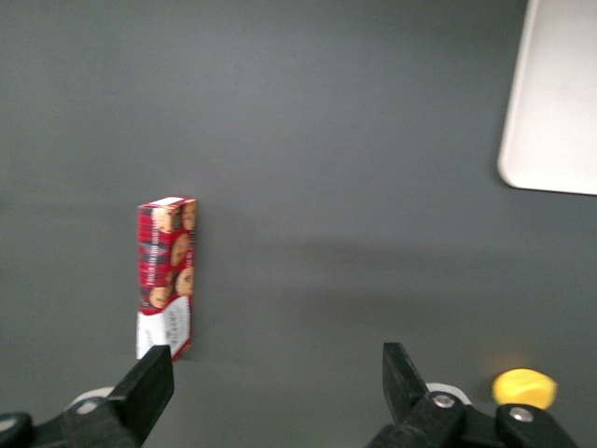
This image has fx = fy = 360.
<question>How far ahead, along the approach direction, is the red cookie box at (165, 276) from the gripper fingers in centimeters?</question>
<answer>28.6 centimetres.</answer>
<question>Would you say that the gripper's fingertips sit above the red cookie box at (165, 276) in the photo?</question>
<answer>No.</answer>
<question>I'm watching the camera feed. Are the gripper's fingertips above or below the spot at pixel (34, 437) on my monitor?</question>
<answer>Above.</answer>
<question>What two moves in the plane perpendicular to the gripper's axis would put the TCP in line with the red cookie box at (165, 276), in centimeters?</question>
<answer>15.6 centimetres left; 5.6 centimetres down.</answer>
